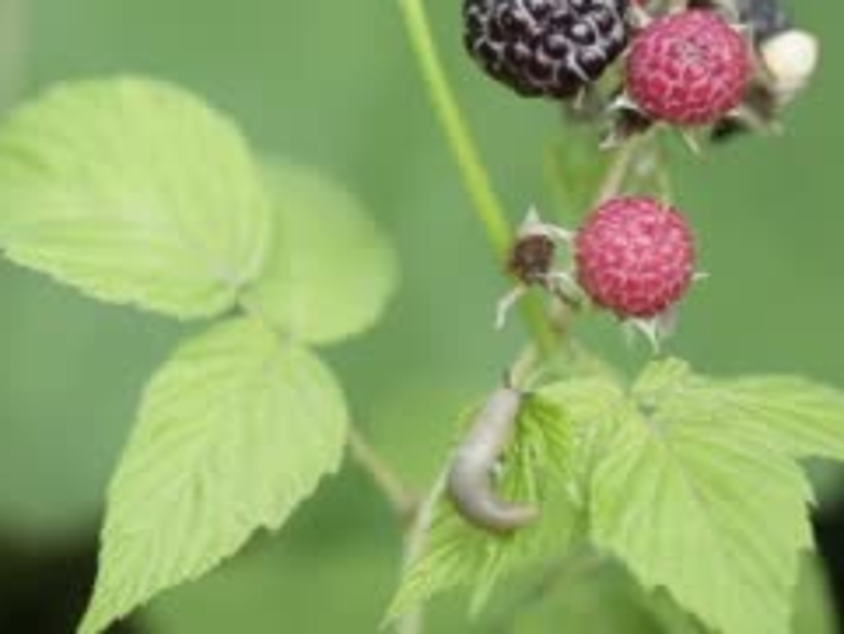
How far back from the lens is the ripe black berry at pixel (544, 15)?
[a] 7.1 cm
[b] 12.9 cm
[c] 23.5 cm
c
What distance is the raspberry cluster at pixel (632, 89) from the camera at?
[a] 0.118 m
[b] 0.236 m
b
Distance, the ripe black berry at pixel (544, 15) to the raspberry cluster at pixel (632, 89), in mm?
9 mm
